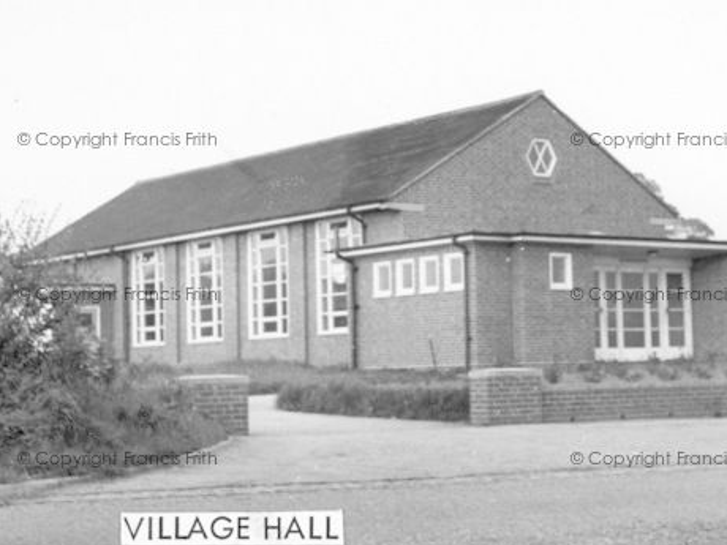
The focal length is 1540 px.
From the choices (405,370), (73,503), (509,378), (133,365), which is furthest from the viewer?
(405,370)

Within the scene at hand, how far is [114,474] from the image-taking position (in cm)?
1449

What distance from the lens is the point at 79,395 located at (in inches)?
629

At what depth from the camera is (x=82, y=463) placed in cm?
1459

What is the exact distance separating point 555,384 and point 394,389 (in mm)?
2449

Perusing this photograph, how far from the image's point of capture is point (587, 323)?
34.2 metres

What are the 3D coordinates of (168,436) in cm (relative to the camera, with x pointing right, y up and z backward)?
(-207, -175, -1645)

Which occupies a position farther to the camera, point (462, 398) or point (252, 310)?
point (252, 310)

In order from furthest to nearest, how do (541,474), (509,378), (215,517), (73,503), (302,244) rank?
(302,244)
(509,378)
(541,474)
(73,503)
(215,517)

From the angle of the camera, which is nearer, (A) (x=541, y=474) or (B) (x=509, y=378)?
(A) (x=541, y=474)

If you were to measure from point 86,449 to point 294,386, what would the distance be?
11.0m

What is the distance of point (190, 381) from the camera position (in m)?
19.1

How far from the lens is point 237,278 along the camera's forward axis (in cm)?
4038

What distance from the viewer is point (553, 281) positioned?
33.9 meters

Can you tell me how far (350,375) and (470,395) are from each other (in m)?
7.86

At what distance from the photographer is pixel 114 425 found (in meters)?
15.9

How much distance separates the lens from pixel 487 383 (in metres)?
21.5

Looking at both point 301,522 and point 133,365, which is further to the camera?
point 133,365

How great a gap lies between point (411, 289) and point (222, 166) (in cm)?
1136

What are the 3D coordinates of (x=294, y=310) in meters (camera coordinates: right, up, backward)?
(-1.73, -0.95, -38.84)

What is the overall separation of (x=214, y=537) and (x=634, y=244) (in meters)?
25.4

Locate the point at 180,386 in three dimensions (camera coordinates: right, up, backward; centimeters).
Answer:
(-219, -137, -1863)

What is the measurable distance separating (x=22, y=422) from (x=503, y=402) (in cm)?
851
